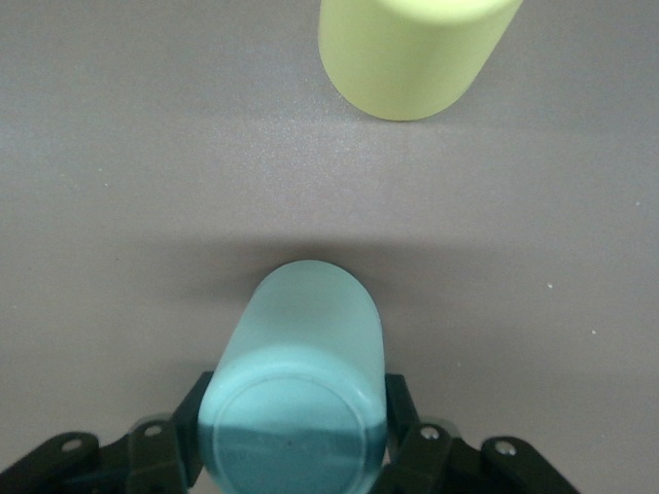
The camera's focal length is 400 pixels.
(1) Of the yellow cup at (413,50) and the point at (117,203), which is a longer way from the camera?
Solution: Looks like the point at (117,203).
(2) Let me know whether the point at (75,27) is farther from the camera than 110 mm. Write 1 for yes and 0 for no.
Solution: 1
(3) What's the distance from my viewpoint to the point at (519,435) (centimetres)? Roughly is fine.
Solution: Estimated at 20 cm.
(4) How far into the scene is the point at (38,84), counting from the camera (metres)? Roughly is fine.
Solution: Its depth is about 0.18 m.
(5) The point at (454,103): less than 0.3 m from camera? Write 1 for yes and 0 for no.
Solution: 1
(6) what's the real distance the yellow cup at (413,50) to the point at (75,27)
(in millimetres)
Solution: It's about 160 mm.
